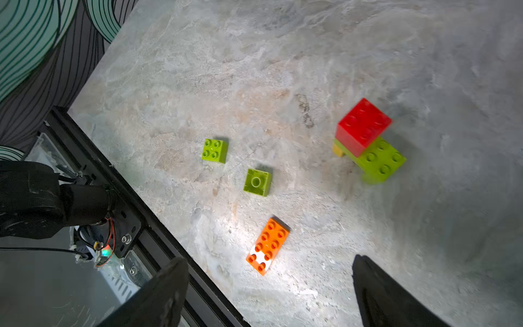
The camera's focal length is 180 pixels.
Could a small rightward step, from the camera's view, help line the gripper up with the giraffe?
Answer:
Yes.
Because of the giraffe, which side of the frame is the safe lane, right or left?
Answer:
Left.
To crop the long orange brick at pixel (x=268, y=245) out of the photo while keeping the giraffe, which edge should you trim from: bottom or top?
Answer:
Bottom.
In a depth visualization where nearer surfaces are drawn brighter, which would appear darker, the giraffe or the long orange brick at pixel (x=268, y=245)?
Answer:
The long orange brick.
